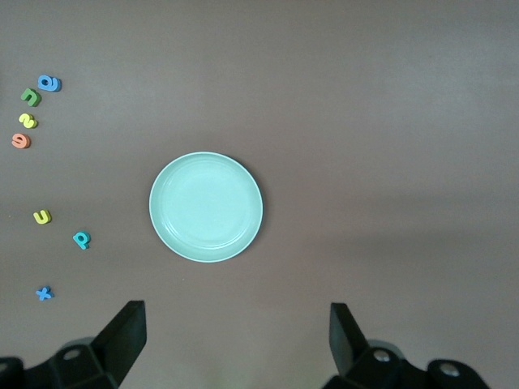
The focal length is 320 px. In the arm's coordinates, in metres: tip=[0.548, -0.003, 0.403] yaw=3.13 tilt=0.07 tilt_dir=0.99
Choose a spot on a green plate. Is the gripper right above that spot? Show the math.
Green plate: at (206, 207)
Going straight down, the gripper lands at: (261, 189)
Error right in the image ≈ -0.100 m
Error up in the image ≈ -0.030 m
Image right, in the arm's axes = (cos(yaw), sin(yaw)) = (cos(3.13), sin(3.13)) = (-1.000, 0.012)
Image up, in the arm's axes = (-sin(yaw), cos(yaw)) = (-0.012, -1.000)
Move = error right × image right + error up × image up = -0.100 × (-1.000, 0.012) + (-0.030) × (-0.012, -1.000) = (0.100, 0.029) m
New position = tip + move = (0.548, -0.003) + (0.100, 0.029) = (0.648, 0.026) m
Length of the move = √(0.100² + 0.029²) = 0.104 m
Lined up (within 0.02 m)? 0.104 ≥ 0.02, so no
